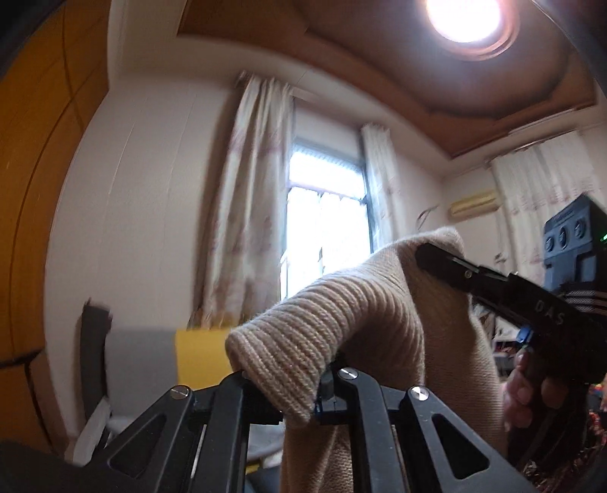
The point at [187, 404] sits 5.9 centimeters from the camera.
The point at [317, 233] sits 178.6 centimeters from the camera.
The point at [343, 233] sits 191.4 centimeters from the camera.
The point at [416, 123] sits 209.1 centimeters from the camera.
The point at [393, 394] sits 6.8 centimeters from the camera.
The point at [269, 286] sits 122.0 centimeters from the camera.
